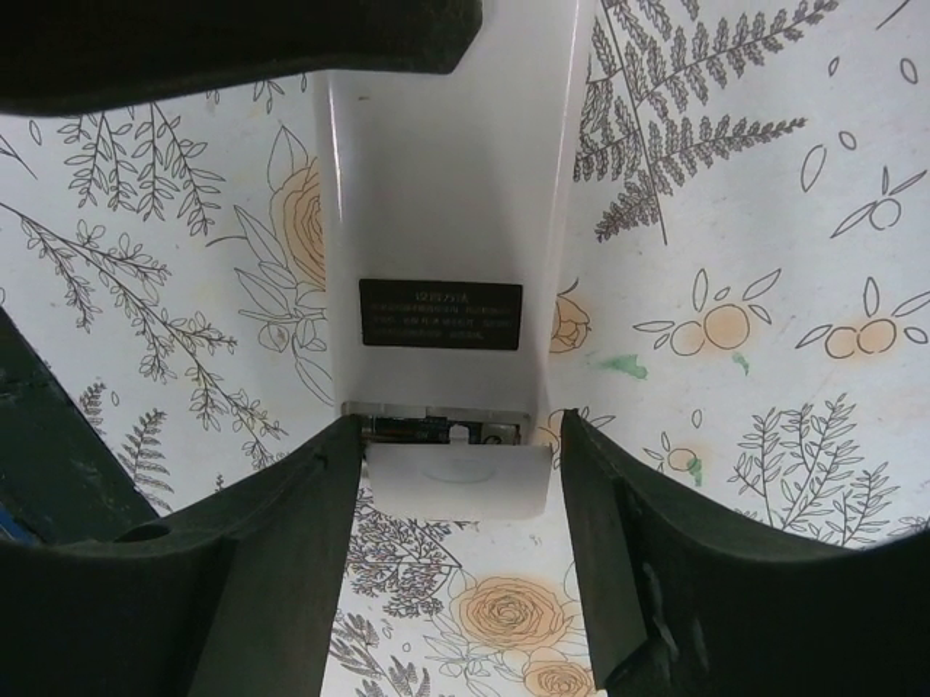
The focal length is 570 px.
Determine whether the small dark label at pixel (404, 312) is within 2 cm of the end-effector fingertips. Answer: No
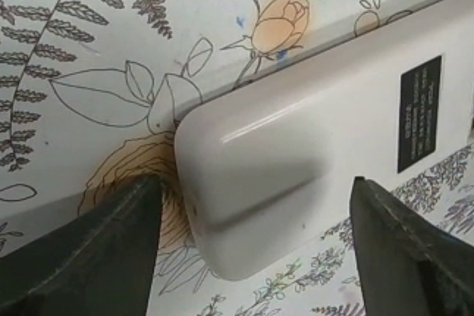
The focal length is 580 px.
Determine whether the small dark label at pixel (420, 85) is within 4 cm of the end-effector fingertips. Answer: No
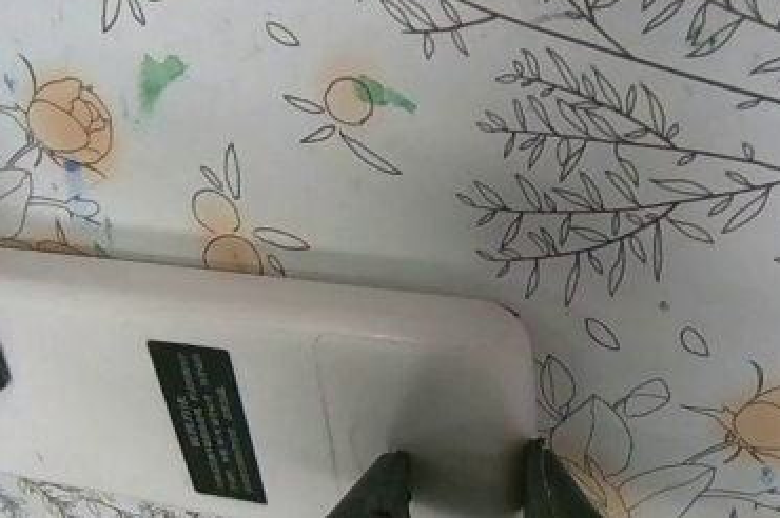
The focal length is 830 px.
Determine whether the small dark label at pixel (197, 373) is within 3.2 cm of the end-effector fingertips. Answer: No
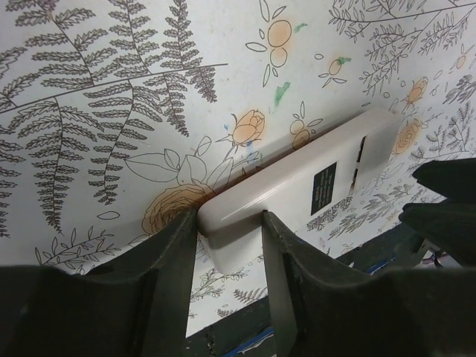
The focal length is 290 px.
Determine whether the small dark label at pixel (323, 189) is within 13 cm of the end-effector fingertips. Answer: Yes
